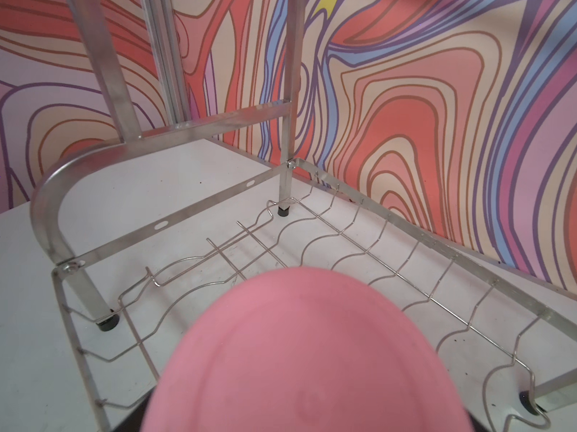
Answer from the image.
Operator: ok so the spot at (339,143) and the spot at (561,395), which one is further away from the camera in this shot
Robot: the spot at (339,143)
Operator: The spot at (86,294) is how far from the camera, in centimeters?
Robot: 19.7 centimetres
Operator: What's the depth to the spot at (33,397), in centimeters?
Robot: 19.1 centimetres
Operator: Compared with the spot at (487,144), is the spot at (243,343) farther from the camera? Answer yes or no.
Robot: no
